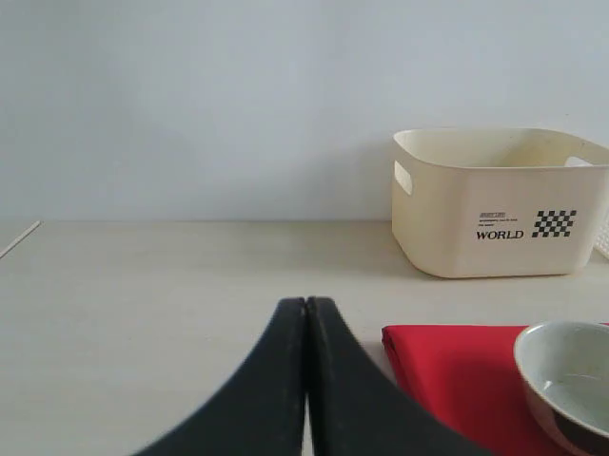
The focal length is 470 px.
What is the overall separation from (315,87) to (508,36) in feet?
0.775

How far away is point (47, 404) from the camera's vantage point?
0.355 metres

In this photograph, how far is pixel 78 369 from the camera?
39.1 cm

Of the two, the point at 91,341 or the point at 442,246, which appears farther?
the point at 442,246

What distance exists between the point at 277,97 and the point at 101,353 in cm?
35.3

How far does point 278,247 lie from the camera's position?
1.931 feet

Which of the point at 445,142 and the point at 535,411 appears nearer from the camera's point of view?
the point at 535,411

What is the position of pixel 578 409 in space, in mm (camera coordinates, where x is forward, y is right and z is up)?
(323, 188, -139)

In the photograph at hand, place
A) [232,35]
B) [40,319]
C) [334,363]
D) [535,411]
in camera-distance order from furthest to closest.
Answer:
[232,35] > [40,319] > [535,411] > [334,363]

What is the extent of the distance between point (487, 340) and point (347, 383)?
345 millimetres

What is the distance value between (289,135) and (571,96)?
0.358 metres

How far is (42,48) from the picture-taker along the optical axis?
568 millimetres

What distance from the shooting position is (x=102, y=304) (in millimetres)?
477

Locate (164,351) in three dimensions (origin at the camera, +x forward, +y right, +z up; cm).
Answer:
(41.1, -12.1, -12.6)

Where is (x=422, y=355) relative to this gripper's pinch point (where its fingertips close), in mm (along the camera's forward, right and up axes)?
(244, 91, -83)

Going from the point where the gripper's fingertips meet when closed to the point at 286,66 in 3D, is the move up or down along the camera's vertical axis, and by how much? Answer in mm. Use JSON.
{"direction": "up", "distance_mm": 204}

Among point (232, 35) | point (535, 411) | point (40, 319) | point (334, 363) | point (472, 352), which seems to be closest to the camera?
point (334, 363)

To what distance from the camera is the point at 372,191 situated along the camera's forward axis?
2.123 ft

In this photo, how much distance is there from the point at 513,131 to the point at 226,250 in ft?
1.297

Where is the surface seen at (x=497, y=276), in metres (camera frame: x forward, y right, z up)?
(0.519, 0.214, -0.077)

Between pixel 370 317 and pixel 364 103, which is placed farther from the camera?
pixel 364 103

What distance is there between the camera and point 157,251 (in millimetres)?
579

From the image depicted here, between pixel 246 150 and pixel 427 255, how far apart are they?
0.269 m

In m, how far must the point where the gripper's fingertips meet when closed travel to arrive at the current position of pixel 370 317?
0.348

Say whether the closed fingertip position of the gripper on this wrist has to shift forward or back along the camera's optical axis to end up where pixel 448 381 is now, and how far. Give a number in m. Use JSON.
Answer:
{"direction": "forward", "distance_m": 0.220}

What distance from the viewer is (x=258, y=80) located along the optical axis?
0.582 metres

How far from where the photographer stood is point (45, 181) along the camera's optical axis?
0.641 meters
